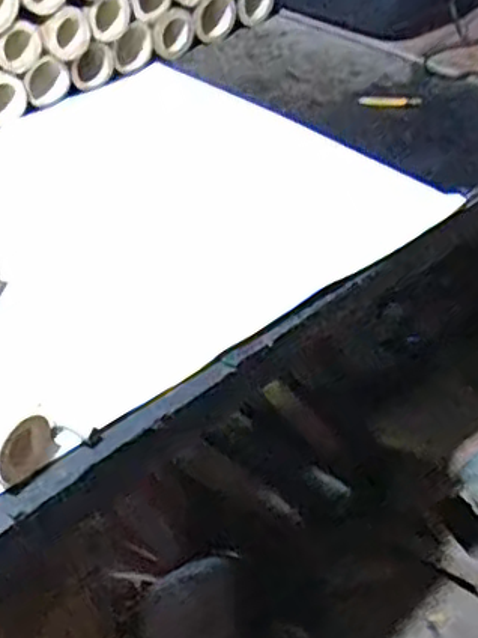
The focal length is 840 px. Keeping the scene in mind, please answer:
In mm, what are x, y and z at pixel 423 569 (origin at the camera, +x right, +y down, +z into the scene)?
(246, 338, 1158)

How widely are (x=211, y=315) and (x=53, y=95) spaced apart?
32.1 cm

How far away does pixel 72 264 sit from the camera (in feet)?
3.060

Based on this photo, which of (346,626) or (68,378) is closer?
(68,378)

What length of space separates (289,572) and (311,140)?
59.8cm

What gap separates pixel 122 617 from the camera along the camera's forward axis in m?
1.042

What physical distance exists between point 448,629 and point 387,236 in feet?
1.878

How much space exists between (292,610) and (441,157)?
617 mm

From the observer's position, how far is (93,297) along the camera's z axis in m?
0.935

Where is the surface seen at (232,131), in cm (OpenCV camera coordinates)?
(-0.9, -20.4, 92.1)

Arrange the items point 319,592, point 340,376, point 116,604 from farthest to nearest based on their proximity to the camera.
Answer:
point 340,376 > point 319,592 > point 116,604

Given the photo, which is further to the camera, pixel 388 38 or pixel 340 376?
pixel 340 376

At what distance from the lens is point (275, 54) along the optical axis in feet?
3.486

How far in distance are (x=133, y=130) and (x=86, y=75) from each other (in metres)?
0.106

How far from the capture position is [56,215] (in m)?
0.938

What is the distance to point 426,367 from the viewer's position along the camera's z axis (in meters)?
1.295

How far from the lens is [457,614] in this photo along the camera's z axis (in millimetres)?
1120

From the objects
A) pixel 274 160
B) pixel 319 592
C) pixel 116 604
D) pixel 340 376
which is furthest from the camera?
pixel 340 376

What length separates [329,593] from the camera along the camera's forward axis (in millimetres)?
1151

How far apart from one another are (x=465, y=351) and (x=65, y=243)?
0.651 m

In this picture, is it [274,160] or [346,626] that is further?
[346,626]

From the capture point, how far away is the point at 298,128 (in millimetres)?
885

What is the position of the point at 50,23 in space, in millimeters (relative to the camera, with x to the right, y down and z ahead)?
(-210, -327, 920)
